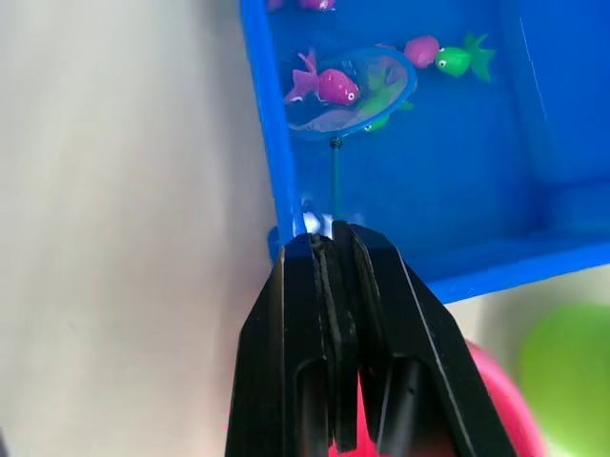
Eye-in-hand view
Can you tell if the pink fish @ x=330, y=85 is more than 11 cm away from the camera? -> Yes
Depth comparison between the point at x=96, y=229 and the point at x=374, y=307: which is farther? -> point at x=96, y=229
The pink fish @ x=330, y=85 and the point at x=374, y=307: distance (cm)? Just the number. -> 16.6
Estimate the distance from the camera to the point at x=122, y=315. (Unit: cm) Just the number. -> 21.4
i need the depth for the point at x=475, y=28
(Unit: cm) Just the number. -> 23.2
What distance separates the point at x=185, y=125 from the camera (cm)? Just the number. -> 23.1
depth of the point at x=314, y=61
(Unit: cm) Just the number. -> 21.0
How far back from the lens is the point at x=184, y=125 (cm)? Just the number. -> 23.1
